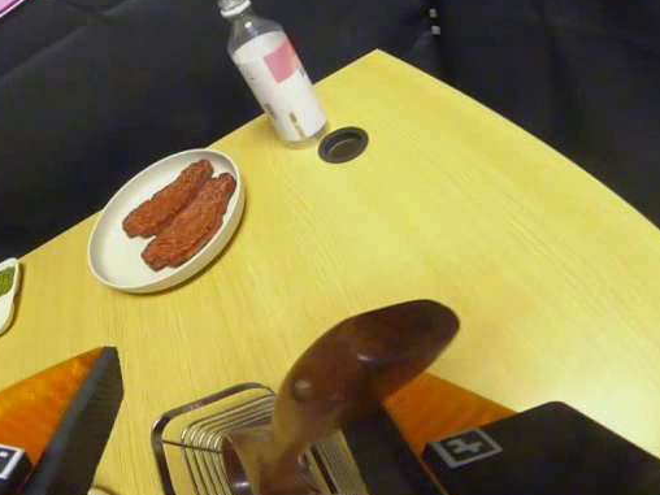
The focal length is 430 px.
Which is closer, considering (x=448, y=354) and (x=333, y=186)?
(x=448, y=354)

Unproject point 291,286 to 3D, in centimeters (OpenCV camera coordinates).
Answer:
(-2.9, 3.5, 33.3)

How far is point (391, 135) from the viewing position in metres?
0.395

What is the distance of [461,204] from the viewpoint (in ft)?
1.051

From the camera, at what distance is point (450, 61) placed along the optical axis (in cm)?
74.0

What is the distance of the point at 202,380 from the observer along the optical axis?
302 millimetres

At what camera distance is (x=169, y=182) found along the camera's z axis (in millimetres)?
466

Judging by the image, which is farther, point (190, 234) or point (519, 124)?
point (519, 124)

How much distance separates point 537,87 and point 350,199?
1.778 ft

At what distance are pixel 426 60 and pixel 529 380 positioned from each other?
2.360 feet

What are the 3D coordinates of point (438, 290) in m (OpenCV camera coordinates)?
(0.077, 0.036, 0.286)

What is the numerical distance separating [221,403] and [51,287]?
0.311 meters

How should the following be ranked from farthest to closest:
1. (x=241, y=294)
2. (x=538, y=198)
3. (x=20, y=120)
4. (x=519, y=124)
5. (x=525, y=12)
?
(x=519, y=124) > (x=525, y=12) > (x=20, y=120) > (x=241, y=294) > (x=538, y=198)

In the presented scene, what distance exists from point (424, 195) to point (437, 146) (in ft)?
0.210

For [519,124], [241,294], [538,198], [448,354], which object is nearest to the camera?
[448,354]

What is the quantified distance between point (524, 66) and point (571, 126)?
0.504 ft

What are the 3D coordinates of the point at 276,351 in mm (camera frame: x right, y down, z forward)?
(-35, 88, 300)

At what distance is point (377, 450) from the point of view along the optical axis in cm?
9.8

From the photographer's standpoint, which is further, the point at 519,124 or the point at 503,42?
the point at 519,124

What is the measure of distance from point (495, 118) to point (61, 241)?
1.835 ft

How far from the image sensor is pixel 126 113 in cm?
53.4

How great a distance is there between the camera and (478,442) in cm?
8.2

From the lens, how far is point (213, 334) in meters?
0.328
